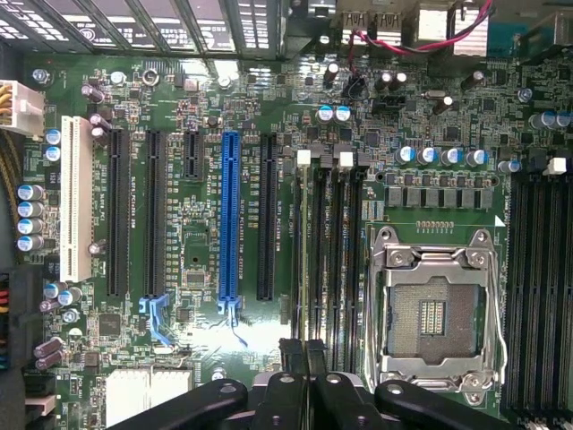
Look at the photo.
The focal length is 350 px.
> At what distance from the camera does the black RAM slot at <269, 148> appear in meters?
0.196 m
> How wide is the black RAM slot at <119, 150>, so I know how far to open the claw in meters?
0.012 m
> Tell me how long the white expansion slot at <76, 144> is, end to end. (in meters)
0.087 m
